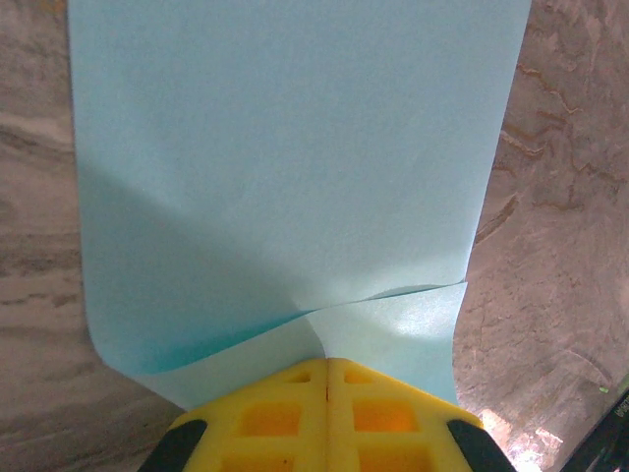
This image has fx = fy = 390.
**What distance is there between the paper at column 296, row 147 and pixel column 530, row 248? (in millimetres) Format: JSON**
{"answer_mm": 111}

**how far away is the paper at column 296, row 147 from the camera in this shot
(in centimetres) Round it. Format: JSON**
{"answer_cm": 7}

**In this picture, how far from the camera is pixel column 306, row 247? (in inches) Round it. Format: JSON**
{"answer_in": 3}

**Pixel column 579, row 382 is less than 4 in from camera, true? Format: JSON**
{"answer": false}

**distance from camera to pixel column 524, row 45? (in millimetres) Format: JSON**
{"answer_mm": 108}

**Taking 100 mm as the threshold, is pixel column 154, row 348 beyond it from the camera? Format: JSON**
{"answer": false}

